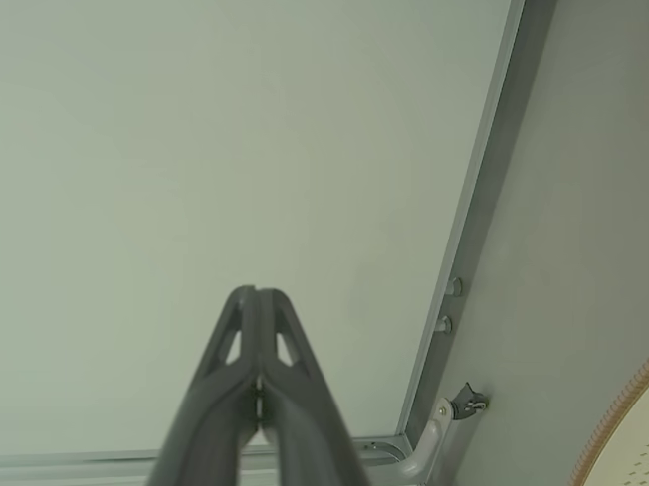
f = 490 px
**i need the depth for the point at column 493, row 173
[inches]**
34.2 in

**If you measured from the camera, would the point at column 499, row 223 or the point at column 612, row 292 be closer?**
the point at column 612, row 292

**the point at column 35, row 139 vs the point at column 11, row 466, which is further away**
the point at column 11, row 466

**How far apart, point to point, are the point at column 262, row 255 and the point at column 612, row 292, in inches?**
18.7 in

